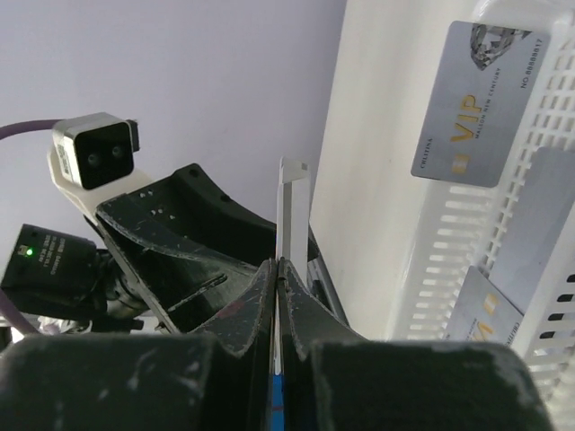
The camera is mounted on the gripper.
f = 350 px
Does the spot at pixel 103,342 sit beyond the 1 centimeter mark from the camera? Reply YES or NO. YES
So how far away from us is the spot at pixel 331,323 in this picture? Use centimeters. around 8.2 centimeters
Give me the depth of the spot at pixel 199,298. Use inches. around 8.5 inches
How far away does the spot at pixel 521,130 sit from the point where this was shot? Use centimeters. around 20.0 centimeters
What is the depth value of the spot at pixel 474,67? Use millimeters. around 193 millimeters
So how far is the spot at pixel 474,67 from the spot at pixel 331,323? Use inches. around 7.1 inches
